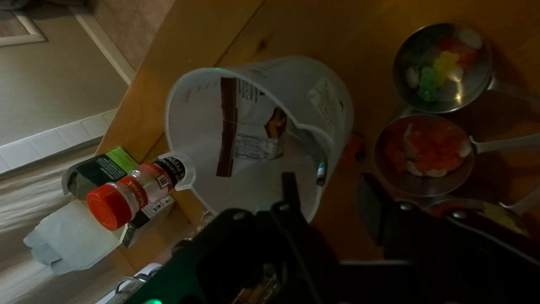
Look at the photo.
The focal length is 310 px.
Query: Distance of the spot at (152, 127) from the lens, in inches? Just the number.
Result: 18
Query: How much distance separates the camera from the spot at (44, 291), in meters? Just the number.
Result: 0.99
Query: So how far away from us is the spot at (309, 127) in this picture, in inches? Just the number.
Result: 7
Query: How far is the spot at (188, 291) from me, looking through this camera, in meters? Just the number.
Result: 0.08
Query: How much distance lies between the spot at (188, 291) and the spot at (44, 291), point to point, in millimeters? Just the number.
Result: 1220
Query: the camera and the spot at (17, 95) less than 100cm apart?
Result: No
